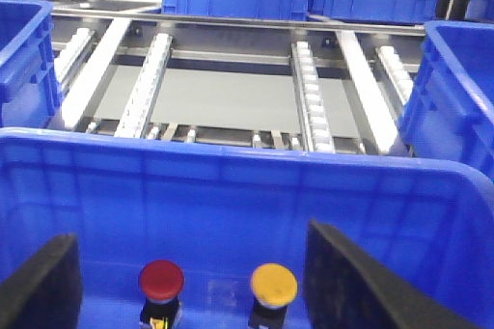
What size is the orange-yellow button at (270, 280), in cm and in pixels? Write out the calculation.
True size ≈ 3.7 cm
Opposite edges: (263, 264), (283, 305)
Size in the image = √((283 - 263)² + (305 - 264)²) = 46 px
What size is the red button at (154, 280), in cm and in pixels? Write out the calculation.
True size ≈ 3.8 cm
Opposite edges: (139, 280), (183, 280)
Size in the image = 183 - 139 = 44 px
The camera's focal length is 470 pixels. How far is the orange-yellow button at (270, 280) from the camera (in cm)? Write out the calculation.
Depth = focal length × true size / size in the image = 470 × 3.7 / 46 = 37.8 cm
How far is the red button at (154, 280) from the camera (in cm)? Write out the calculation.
Depth = focal length × true size / size in the image = 470 × 3.8 / 44 = 40.6 cm
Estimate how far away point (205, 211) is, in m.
0.446
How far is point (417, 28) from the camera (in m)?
1.034
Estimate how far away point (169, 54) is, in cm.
103.4
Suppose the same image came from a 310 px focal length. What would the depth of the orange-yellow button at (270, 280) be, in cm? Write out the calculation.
Depth = focal length × true size / size in the image = 310 × 3.7 / 46 = 24.9 cm
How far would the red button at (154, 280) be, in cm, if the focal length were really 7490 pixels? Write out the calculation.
Depth = focal length × true size / size in the image = 7490 × 3.8 / 44 = 646.9 cm
